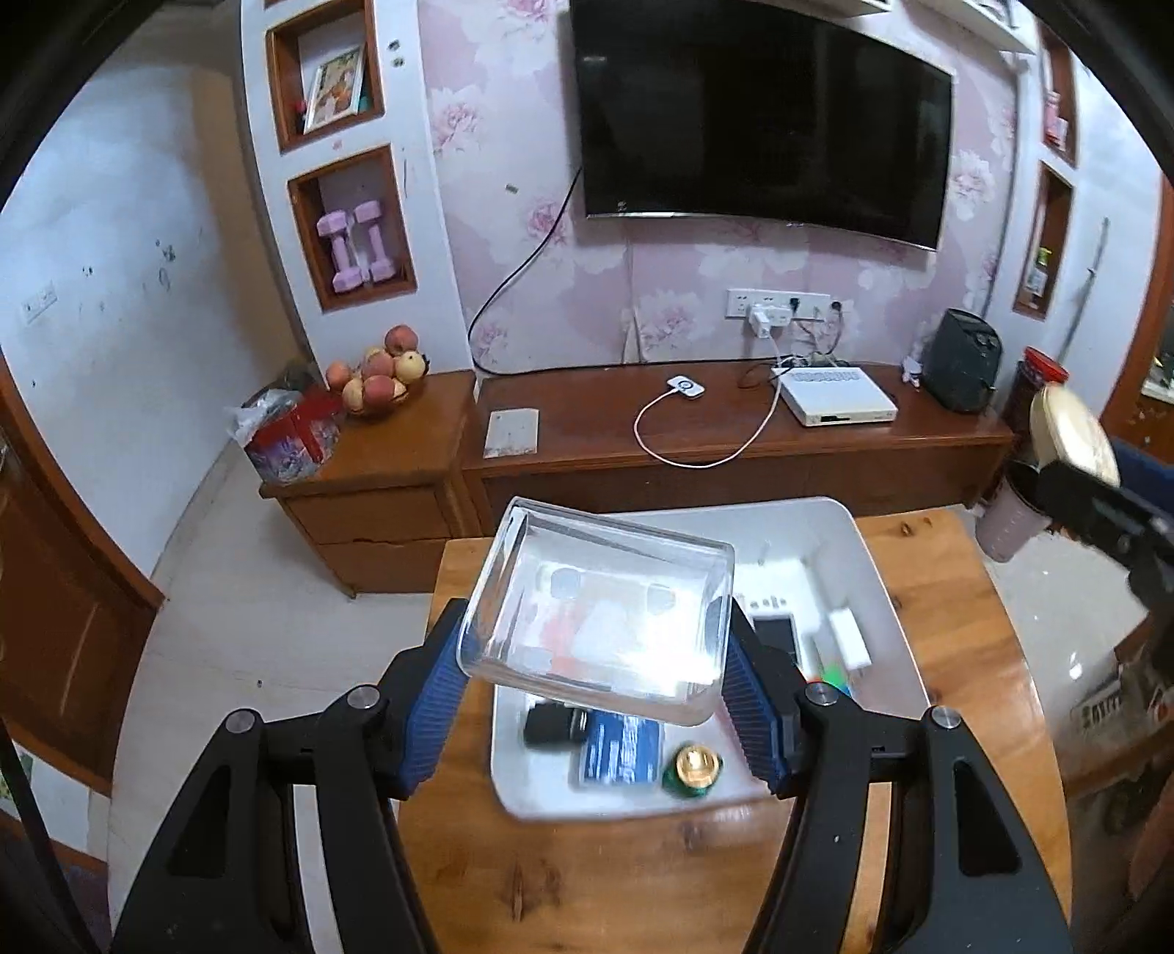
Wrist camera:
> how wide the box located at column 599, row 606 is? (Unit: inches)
About 2.3 inches.
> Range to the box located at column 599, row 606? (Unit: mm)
About 98 millimeters.
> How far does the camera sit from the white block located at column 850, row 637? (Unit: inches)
About 12.3 inches.
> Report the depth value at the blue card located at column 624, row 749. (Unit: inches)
About 11.0 inches.
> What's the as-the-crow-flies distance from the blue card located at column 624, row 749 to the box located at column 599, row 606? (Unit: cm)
About 24.2 centimeters.
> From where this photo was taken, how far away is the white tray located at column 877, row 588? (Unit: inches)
About 12.1 inches.
